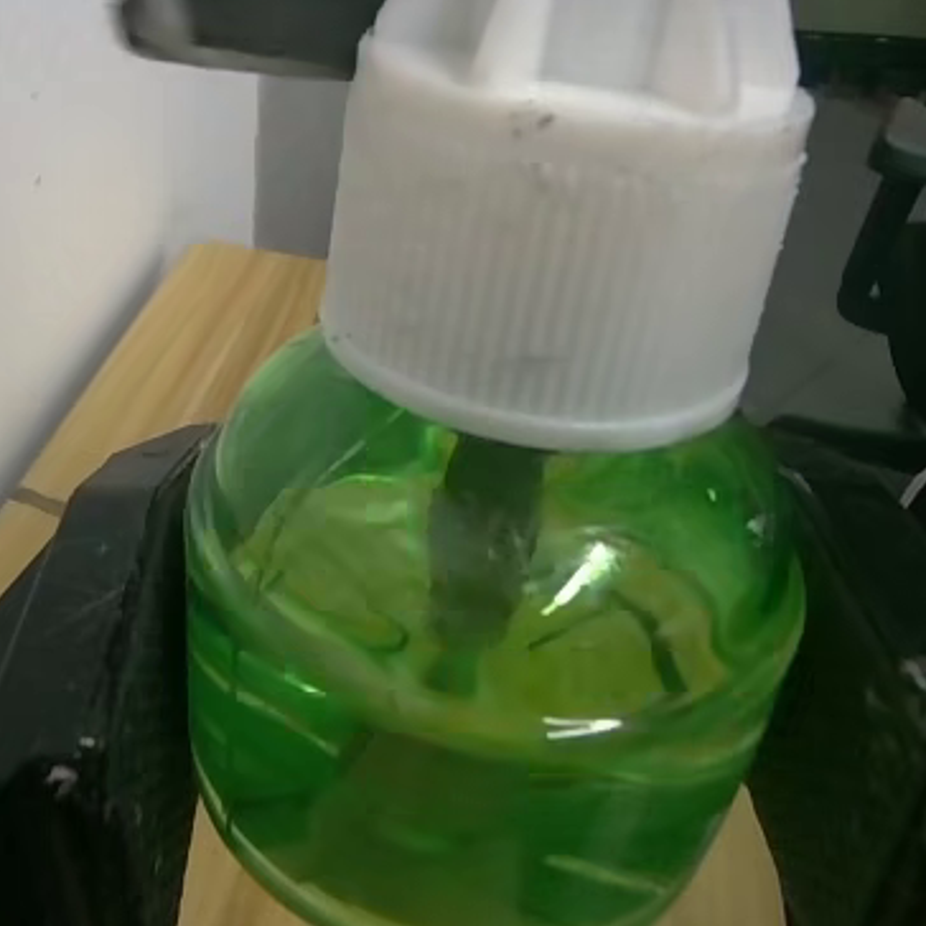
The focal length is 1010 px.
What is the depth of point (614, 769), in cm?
6.4
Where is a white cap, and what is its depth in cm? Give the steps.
Pixel: (578, 123)
Opposite edges: (359, 63), (808, 120)
Span in pixels = sqrt((808 - 359)^2 + (120 - 63)^2) = 453 px
True span: about 2.6 cm
Depth = focal length * true span / span in pixels = 1010 * 2.6 / 453 = 5.8 cm
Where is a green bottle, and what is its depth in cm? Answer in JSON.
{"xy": [510, 309], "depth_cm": 5.7}
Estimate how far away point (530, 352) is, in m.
0.057
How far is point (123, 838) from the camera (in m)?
0.060
